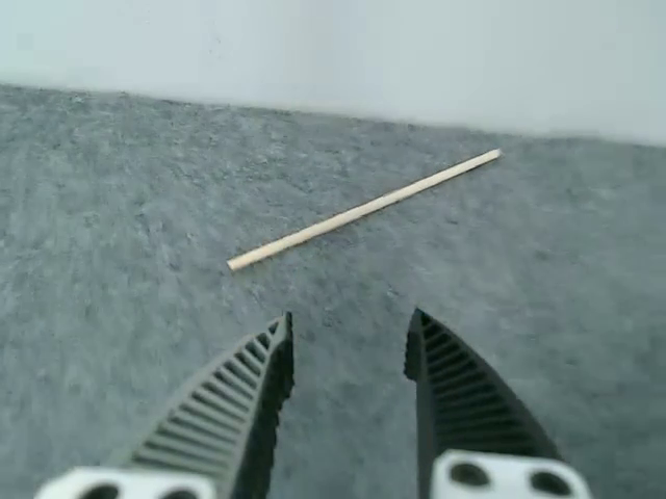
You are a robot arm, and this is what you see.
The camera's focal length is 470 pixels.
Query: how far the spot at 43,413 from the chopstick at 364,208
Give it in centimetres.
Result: 17.8
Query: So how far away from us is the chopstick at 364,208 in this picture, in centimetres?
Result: 26.5
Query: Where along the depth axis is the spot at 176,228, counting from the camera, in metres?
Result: 0.234
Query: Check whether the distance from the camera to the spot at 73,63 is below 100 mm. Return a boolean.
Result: false
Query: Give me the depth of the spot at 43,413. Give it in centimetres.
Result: 18.2
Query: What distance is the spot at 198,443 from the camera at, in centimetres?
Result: 8.3
